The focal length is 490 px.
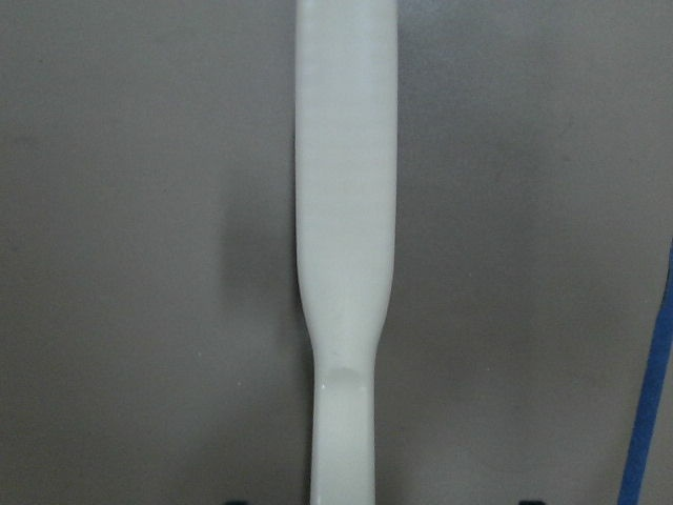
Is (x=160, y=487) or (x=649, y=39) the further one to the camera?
(x=160, y=487)

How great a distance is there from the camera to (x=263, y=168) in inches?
9.68

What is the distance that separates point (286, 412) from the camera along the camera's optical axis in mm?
253

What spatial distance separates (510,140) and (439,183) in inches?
1.60

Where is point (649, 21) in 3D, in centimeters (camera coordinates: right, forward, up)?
(15.0, 23.3, 11.1)

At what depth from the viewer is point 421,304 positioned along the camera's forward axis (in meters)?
0.247

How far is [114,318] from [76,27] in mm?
149

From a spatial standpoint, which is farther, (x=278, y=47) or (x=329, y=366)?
(x=278, y=47)

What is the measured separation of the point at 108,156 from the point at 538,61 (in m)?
0.220

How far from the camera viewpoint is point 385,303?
0.719 ft

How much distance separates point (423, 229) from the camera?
245 mm

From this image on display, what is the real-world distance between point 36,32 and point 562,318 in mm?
304

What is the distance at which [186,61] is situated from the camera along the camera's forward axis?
244 millimetres

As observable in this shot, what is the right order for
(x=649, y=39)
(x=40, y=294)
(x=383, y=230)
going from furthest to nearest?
(x=40, y=294), (x=649, y=39), (x=383, y=230)

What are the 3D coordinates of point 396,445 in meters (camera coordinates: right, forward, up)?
(0.031, 0.252, -0.101)

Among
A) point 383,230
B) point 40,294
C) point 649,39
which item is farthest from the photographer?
point 40,294

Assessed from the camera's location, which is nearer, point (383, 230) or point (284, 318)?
point (383, 230)

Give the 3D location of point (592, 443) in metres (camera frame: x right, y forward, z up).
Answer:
(0.130, 0.247, -0.098)

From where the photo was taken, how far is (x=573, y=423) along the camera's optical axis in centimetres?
24.7

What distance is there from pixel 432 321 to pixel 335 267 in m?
0.067

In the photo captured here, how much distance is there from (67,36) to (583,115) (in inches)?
10.26

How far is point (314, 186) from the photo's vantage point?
0.209 metres

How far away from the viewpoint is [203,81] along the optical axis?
24.4 cm
